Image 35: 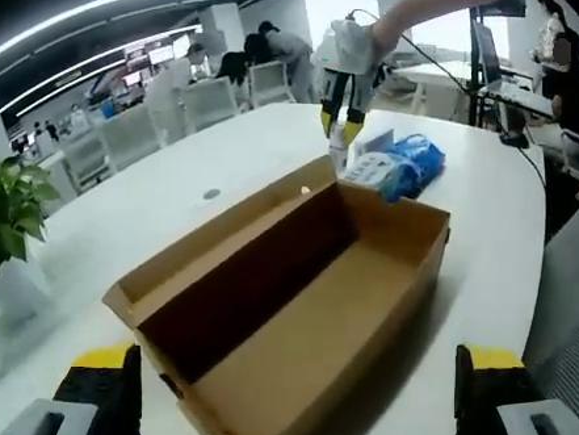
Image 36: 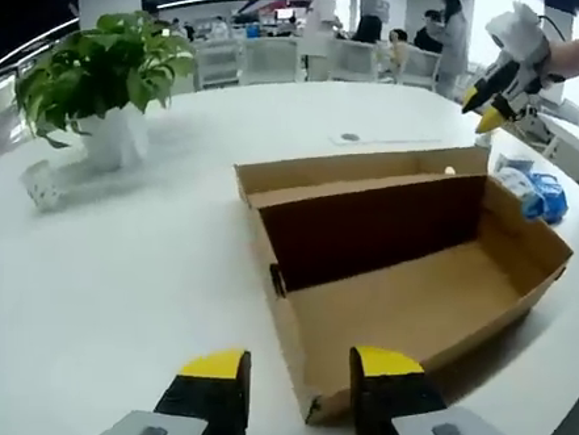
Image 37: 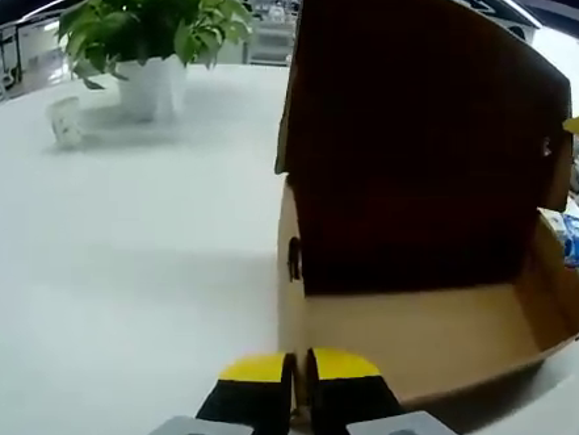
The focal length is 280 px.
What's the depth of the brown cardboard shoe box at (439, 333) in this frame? In camera coordinates, the brown cardboard shoe box at (439, 333) has a depth of 19.1 centimetres.
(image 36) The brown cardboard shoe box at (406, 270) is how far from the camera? In camera coordinates, the brown cardboard shoe box at (406, 270) has a depth of 28.0 centimetres.
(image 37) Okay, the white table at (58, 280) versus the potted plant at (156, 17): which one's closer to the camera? The nearer to the camera, of the white table at (58, 280) and the potted plant at (156, 17), is the white table.
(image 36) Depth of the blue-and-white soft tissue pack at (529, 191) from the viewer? The distance between the lens and the blue-and-white soft tissue pack at (529, 191) is 29.6 centimetres.
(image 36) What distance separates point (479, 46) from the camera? Point (479, 46) is at a depth of 352.0 centimetres.
